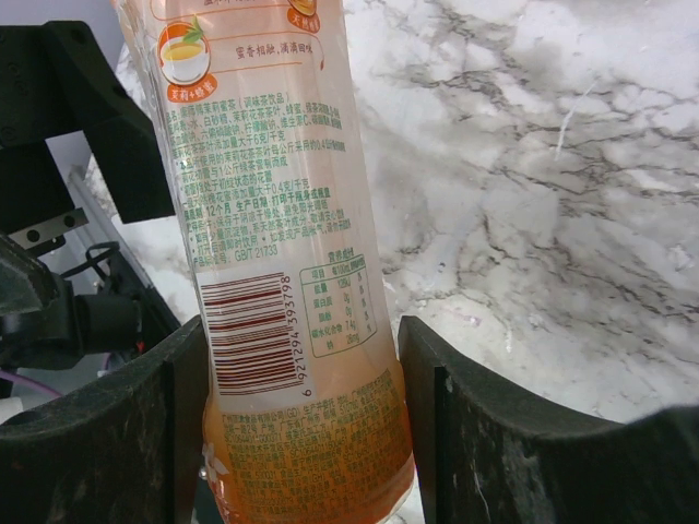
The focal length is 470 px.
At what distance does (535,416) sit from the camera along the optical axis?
0.233 ft

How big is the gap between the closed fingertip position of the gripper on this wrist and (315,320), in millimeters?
42

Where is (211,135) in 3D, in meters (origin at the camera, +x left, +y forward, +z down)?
(0.030, 0.103, -0.028)

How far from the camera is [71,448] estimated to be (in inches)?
2.22

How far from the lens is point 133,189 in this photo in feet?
0.753

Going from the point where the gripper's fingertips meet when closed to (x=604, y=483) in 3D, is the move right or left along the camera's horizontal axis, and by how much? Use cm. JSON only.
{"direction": "right", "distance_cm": 3.8}

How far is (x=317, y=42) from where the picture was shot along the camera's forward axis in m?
0.110

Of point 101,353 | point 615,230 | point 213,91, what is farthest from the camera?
point 101,353

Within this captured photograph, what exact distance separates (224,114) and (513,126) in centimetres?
20.0

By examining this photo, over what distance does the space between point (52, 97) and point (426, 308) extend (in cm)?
22.8

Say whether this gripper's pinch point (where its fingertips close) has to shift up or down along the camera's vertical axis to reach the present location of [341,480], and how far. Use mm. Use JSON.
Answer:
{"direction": "down", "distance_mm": 31}

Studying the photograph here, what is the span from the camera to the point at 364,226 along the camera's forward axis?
117 mm

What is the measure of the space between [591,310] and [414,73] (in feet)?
0.577

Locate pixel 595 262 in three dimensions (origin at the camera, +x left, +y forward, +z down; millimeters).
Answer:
(-118, 233, 0)

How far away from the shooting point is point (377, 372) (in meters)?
0.116

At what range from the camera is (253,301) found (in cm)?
10.6

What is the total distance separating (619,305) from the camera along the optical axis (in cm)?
22.5

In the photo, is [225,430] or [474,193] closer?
[225,430]

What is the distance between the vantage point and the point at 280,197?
10.5cm

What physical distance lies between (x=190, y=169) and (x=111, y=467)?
63 mm

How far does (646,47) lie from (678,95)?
28 millimetres

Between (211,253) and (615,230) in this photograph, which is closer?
(211,253)

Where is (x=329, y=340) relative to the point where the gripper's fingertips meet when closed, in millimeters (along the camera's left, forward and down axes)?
(-9, -40, -1)

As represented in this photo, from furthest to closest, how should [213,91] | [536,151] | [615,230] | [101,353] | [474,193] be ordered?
[101,353], [474,193], [536,151], [615,230], [213,91]

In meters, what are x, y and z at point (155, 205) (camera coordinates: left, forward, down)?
(0.096, 0.229, -0.028)

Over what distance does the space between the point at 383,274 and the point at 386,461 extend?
201 mm
